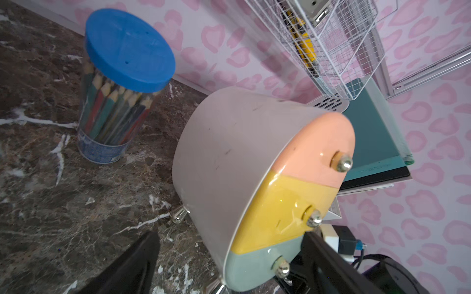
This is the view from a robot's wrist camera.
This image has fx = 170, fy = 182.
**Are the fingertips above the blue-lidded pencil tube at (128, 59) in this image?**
nope

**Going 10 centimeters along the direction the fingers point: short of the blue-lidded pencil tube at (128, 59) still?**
nope

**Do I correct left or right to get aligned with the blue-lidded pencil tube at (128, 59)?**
left

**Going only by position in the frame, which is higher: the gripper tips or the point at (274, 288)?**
the gripper tips

